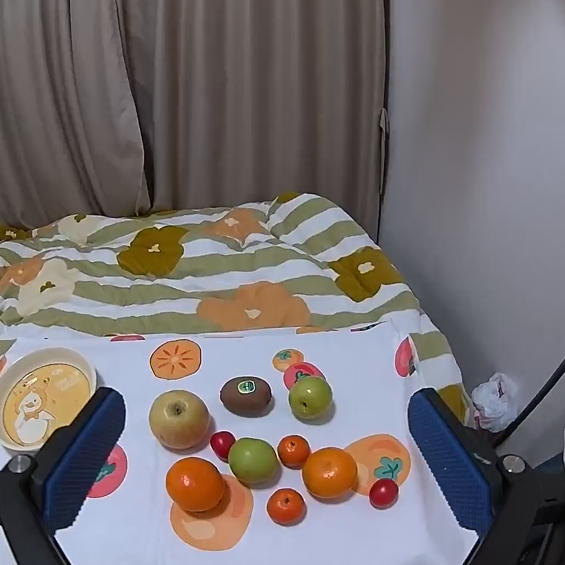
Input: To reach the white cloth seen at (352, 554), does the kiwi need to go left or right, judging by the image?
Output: right
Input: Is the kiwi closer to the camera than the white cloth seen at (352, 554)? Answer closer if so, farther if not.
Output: farther
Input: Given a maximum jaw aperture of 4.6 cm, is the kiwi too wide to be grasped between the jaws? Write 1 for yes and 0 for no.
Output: 1
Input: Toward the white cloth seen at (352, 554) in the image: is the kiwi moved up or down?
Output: down
